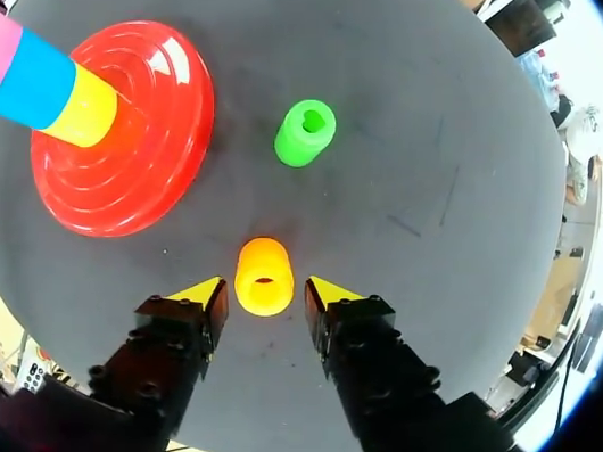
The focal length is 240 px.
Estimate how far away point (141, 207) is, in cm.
13.1
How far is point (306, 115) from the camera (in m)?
0.108
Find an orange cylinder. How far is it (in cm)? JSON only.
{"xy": [264, 278], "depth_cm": 10.5}
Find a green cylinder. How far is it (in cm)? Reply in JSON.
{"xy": [307, 128], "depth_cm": 11.6}
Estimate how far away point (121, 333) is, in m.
0.149
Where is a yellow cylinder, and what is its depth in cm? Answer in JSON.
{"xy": [85, 121], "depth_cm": 10.4}
